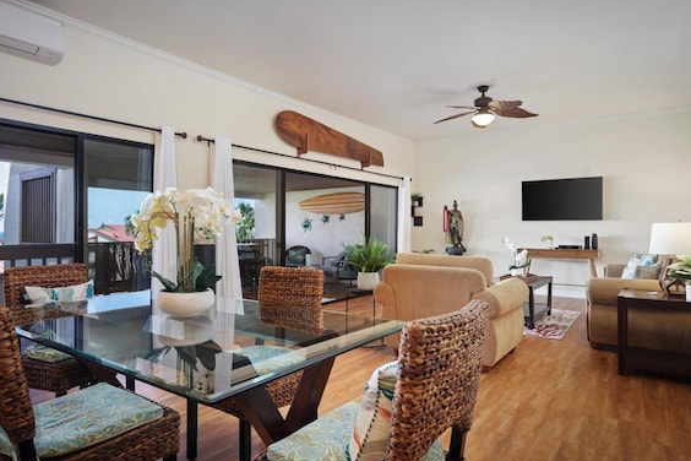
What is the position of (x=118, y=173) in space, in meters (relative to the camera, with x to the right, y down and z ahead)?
(-1.99, -0.50, 3.84)

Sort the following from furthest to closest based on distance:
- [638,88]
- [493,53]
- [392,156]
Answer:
[392,156] > [638,88] > [493,53]

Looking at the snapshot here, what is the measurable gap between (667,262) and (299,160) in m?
3.96

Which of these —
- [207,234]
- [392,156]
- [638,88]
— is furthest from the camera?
[392,156]

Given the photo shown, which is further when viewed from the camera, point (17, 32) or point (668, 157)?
point (668, 157)

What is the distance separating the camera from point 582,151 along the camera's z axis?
21.7ft

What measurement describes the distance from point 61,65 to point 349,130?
12.6 ft

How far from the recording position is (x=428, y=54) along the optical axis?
4086mm

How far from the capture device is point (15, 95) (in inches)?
122

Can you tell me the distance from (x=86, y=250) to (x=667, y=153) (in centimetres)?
706

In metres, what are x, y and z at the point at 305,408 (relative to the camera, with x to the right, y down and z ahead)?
(-0.15, 0.67, 1.64)

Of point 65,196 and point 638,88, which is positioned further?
point 638,88

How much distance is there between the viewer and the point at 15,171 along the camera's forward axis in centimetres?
324

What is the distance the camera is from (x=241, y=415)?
1.73 meters

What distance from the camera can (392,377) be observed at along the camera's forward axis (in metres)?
1.00

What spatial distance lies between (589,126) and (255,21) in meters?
5.31

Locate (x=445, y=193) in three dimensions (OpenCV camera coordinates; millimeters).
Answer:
(1780, -663, 7860)

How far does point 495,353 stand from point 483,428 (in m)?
0.97

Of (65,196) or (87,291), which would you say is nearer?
(87,291)

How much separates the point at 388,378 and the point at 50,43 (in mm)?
3382

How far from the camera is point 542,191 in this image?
685cm

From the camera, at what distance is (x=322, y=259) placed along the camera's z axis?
6.30 m

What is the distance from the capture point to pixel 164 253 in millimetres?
3826
